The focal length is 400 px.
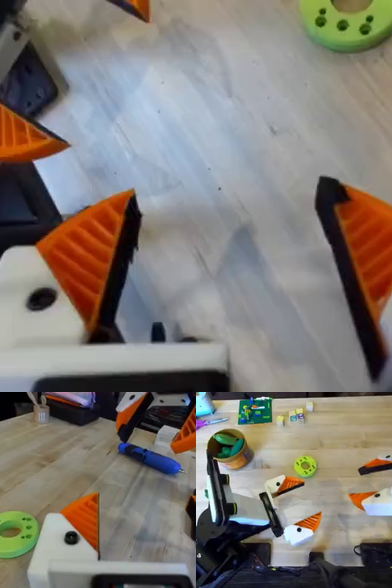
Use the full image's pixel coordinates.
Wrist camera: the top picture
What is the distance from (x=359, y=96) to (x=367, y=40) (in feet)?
0.15

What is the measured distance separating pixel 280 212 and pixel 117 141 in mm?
191

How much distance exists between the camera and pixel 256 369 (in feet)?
1.18

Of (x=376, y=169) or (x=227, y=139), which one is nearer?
(x=376, y=169)

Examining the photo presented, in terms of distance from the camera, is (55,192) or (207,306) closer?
(207,306)

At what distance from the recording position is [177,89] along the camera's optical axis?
414mm

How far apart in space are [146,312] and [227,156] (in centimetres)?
17.5

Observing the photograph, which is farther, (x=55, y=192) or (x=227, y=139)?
(x=55, y=192)

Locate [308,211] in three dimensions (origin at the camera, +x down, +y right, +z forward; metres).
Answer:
(0.014, 0.102, 0.357)

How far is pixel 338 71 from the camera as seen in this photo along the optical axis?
1.174ft

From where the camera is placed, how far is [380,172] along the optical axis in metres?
0.34

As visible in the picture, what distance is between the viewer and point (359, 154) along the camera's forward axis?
0.35 meters

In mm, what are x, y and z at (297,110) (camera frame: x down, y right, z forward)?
(-80, 96, 368)

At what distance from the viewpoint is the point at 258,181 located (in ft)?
1.23

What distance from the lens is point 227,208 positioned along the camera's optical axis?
0.38m

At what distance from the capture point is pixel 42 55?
0.48 meters

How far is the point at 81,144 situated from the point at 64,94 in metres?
0.06
